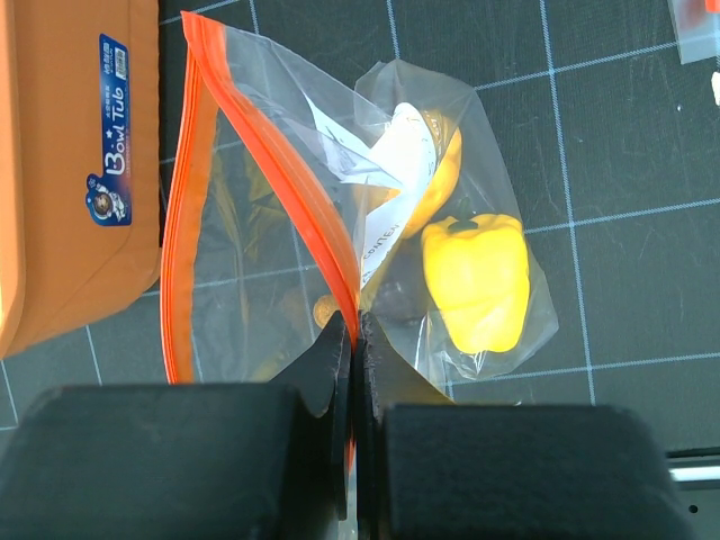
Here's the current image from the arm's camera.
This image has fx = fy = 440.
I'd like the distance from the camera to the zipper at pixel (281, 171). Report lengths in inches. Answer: Maybe 5.0 inches.
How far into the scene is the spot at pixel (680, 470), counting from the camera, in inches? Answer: It's roughly 12.8 inches from the lens.
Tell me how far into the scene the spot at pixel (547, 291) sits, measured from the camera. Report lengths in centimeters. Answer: Estimated at 32.7 centimeters.
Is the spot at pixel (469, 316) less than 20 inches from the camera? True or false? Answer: true
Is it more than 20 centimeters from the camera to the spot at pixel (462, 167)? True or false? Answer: true
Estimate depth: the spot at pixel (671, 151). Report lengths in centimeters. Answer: 30.1 centimeters from the camera.
